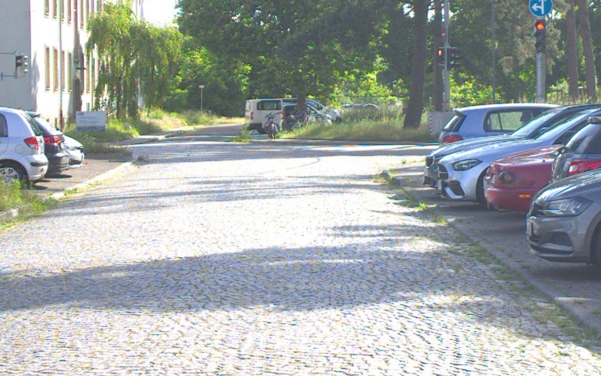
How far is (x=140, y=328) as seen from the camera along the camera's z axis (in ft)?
40.2

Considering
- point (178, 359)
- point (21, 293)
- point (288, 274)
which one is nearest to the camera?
point (178, 359)

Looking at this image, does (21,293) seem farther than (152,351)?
Yes

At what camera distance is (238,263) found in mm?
17044

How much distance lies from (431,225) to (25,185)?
23.5 ft

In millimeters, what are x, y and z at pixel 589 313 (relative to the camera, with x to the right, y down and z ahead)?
(2195, 944, 13868)

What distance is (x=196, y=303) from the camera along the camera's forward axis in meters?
13.7

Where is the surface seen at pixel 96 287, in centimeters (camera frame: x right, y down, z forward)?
(-168, 81, 1505)

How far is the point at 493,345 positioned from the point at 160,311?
9.13 ft

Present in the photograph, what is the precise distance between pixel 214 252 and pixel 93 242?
2.07m

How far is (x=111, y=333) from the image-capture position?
1197 cm

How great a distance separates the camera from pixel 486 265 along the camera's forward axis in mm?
18078

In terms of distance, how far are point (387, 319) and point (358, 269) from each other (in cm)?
378

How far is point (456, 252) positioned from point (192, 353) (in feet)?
28.7

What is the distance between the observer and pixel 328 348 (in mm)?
11345

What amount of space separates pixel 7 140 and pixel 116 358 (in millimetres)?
20135

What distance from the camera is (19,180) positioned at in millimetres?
26272

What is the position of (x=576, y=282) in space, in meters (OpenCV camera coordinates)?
(2.42, 0.82, 15.99)

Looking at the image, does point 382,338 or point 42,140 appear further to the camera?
point 42,140

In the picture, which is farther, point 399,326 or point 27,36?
point 27,36

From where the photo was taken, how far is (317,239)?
20.0m

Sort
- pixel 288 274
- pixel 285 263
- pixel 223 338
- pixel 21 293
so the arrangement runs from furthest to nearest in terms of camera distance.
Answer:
pixel 285 263, pixel 288 274, pixel 21 293, pixel 223 338

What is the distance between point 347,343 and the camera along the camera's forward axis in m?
11.5
